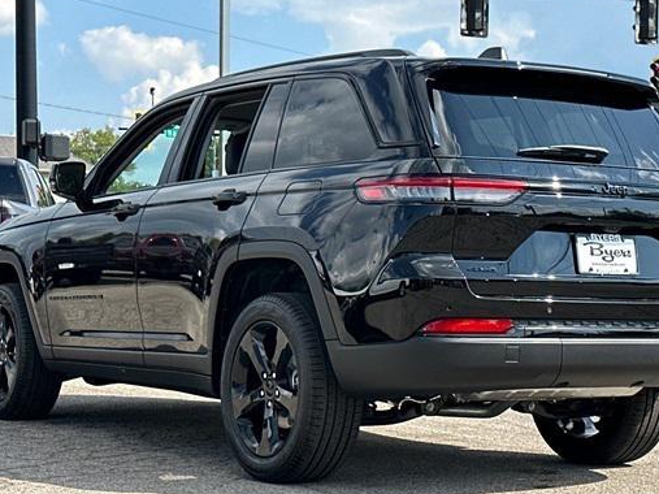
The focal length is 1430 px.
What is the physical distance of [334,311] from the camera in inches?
230

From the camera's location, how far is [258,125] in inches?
270

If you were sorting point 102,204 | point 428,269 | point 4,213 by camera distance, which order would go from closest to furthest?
point 428,269 → point 102,204 → point 4,213

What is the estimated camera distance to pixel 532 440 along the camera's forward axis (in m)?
8.22

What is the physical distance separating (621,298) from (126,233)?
2.68 metres

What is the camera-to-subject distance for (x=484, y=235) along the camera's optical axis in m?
5.66

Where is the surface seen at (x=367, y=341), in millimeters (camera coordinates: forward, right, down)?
(5726, 151, 377)

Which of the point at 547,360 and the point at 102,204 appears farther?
the point at 102,204

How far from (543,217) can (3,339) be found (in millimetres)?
4088

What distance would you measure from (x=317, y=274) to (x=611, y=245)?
1.24 metres

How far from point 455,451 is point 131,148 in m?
2.40

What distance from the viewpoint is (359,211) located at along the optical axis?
18.9ft

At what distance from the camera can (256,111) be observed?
6.94 metres

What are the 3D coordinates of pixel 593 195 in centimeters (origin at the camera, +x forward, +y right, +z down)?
(593, 109, -21)

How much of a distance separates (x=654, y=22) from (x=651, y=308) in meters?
21.1

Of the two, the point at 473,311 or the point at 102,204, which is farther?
the point at 102,204

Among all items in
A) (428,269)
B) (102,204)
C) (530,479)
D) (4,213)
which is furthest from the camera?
(4,213)

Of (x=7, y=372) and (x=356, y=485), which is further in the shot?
(x=7, y=372)

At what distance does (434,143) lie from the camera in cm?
577

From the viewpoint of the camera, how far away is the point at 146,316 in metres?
7.20

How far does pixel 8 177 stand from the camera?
51.0ft

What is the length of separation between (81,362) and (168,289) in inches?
45.4

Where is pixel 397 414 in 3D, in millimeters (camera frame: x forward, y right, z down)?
(6362, 300, 742)
